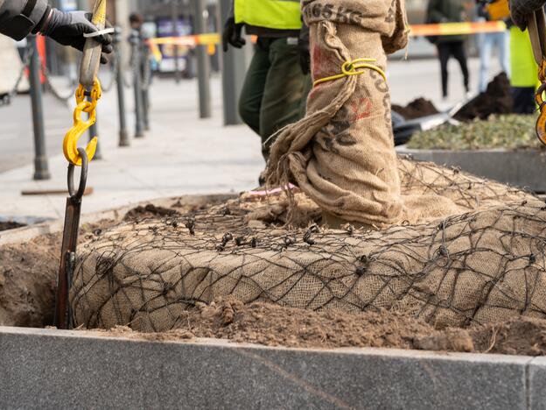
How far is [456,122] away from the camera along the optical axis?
1922cm

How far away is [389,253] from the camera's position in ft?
22.5

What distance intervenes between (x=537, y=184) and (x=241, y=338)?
7764 millimetres

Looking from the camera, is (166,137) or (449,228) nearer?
(449,228)

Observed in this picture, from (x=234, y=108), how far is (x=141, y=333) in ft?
75.9

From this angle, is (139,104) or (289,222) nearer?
(289,222)

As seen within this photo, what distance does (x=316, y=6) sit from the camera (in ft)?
26.7

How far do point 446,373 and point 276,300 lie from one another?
1596 mm

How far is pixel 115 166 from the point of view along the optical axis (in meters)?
20.6

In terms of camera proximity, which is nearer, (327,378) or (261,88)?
(327,378)

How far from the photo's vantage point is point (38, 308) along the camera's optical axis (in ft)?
27.4

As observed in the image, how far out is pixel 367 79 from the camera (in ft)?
27.0

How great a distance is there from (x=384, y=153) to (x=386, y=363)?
303 centimetres

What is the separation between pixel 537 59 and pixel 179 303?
1.45 meters

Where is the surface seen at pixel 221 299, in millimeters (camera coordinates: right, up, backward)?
(-163, -300, -6656)

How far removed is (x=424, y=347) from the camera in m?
5.63

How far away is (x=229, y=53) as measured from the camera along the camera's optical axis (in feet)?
93.7

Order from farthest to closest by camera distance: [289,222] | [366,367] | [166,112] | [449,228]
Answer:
[166,112] → [289,222] → [449,228] → [366,367]

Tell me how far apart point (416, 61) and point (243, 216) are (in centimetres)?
6058

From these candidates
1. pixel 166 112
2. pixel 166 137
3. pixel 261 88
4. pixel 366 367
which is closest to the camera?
pixel 366 367

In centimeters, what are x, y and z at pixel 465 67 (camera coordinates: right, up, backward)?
(288, 204, -3102)

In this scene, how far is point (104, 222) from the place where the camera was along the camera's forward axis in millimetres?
10578

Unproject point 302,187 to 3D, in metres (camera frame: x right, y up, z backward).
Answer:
(0.12, 0.07, -8.32)
